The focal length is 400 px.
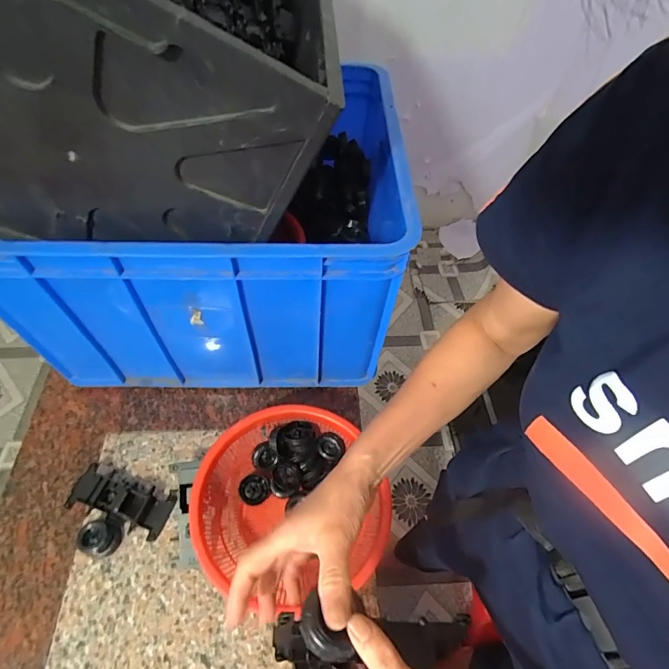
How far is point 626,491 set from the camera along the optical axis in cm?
20.8

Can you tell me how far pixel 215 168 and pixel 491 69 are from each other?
1.411 meters

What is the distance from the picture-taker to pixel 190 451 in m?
0.666

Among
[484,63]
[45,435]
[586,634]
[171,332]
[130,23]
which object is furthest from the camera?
[484,63]

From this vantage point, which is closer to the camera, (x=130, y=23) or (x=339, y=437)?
(x=130, y=23)

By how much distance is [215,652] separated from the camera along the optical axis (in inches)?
20.26

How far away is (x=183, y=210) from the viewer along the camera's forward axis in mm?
453

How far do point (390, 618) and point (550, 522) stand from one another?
96.8cm

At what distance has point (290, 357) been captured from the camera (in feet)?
2.276

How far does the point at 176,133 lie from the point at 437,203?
1555 millimetres

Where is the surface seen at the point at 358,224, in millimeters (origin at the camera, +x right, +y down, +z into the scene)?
(42, -197, 732)

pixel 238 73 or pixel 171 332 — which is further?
pixel 171 332

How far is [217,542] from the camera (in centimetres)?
57.7

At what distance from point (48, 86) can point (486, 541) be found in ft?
1.782

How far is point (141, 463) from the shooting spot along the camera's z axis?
649 millimetres

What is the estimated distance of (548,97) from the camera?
1.531 m

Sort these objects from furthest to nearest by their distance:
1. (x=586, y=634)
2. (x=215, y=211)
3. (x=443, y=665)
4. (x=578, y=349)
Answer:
(x=443, y=665)
(x=215, y=211)
(x=586, y=634)
(x=578, y=349)

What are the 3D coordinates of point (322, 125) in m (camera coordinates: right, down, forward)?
(-0.012, -0.194, 0.380)

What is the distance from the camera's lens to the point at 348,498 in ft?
1.046

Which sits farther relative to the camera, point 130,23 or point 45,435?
point 45,435

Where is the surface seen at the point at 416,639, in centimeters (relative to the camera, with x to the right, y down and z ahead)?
(20.8, 78.3, 100.8)

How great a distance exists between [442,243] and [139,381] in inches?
58.50

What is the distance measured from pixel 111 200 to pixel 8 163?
3.69 inches
